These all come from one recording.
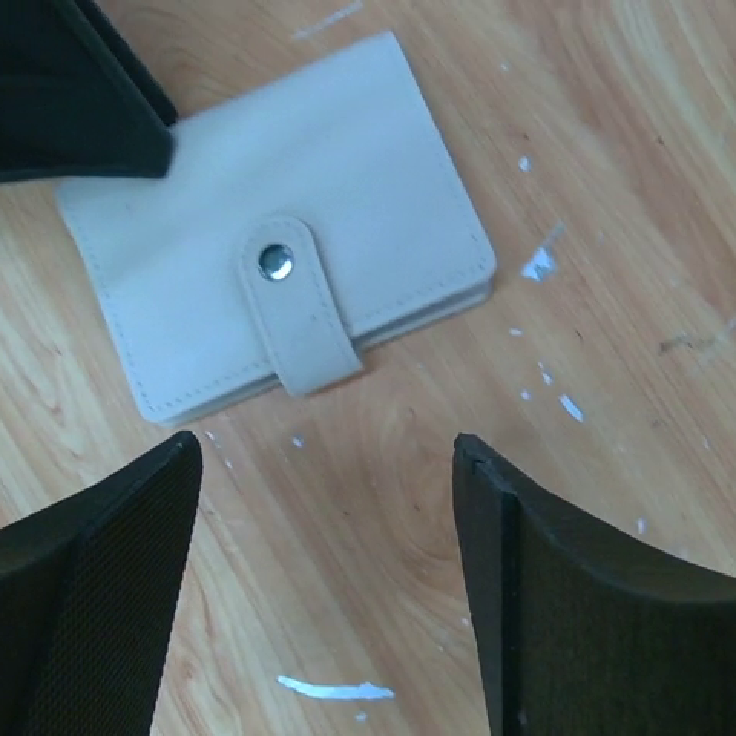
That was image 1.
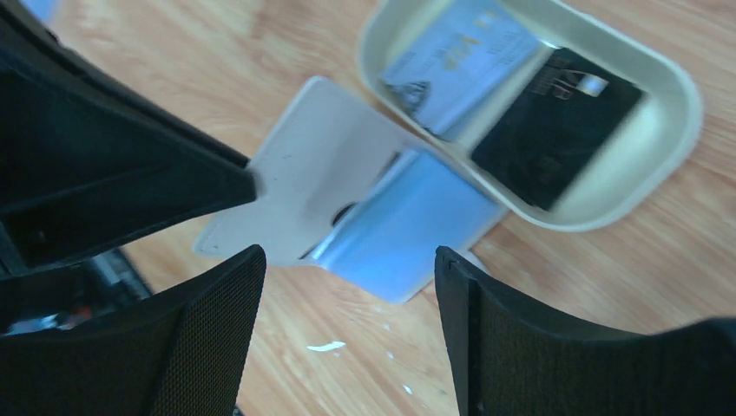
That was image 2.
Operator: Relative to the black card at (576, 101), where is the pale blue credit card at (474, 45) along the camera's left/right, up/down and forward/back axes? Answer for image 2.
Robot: Left 5.4 centimeters; up 4.5 centimeters; forward 2.5 centimeters.
